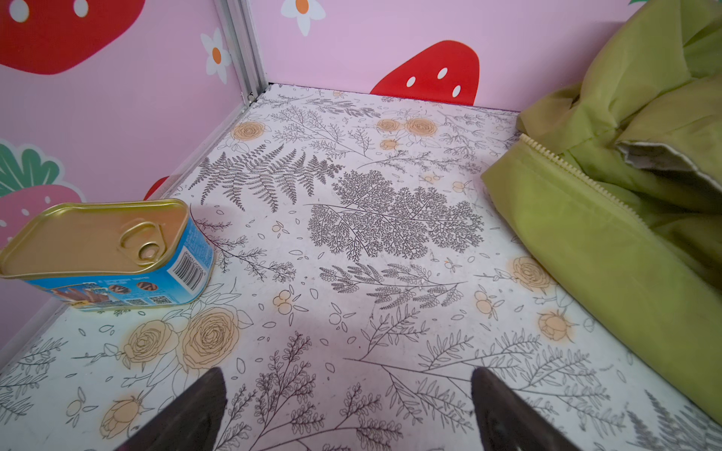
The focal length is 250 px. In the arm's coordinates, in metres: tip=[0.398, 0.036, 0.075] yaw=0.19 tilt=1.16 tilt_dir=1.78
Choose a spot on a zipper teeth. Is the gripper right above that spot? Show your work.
Zipper teeth: at (550, 155)
Going straight down, the gripper lands at: (352, 410)
Error right in the image ≈ 0.149 m
Error up in the image ≈ 0.139 m
Image right, in the arm's axes = (cos(yaw), sin(yaw)) = (cos(0.19), sin(0.19)) = (0.982, 0.189)
Image up, in the arm's axes = (-sin(yaw), cos(yaw)) = (-0.189, 0.982)
Move = error right * image right + error up * image up = 0.149 * (0.982, 0.189) + 0.139 * (-0.189, 0.982) = (0.120, 0.165) m
Goal = tip + move = (0.398, 0.036) + (0.120, 0.165) = (0.518, 0.201) m
Distance to move = sqrt(0.120^2 + 0.165^2) = 0.204 m
Lined up (within 0.02 m)? 0.204 >= 0.02, so no
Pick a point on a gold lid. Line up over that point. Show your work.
Gold lid: at (81, 238)
Going straight down, the gripper lands at: (352, 410)
Error right in the image ≈ -0.168 m
Error up in the image ≈ 0.080 m
Image right, in the arm's axes = (cos(yaw), sin(yaw)) = (cos(0.19), sin(0.19)) = (0.982, 0.189)
Image up, in the arm's axes = (-sin(yaw), cos(yaw)) = (-0.189, 0.982)
Move = error right * image right + error up * image up = -0.168 * (0.982, 0.189) + 0.080 * (-0.189, 0.982) = (-0.180, 0.047) m
Goal = tip + move = (0.398, 0.036) + (-0.180, 0.047) = (0.218, 0.083) m
Distance to move = sqrt((-0.180)^2 + 0.047^2) = 0.186 m
Lined up already (within 0.02 m)? 0.186 >= 0.02, so no
